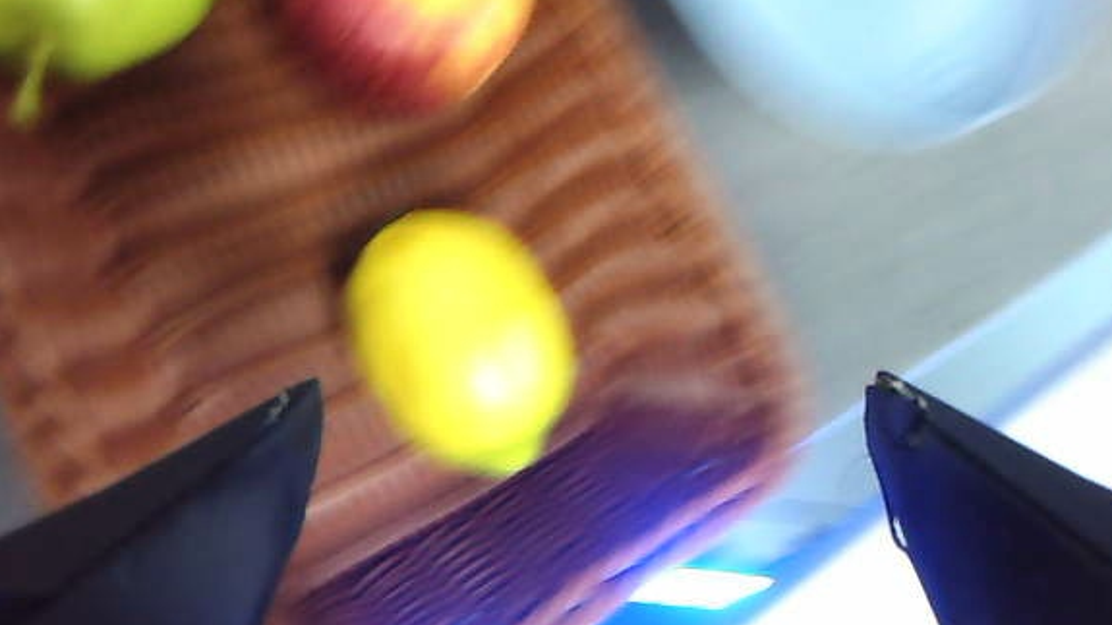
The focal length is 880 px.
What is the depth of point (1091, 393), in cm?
42.0
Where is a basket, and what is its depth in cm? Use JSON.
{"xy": [604, 248], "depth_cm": 30.7}
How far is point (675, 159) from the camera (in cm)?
29.2
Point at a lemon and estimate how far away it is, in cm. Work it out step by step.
Position in the image: (459, 339)
Edges: (386, 226), (538, 453)
Apparent size = √((538 - 386)² + (453 - 226)²) = 273 px
True size ≈ 7.8 cm
Depth = focal length · true size / apparent size = 880 · 7.8 / 273 = 25.1 cm
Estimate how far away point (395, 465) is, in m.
0.280
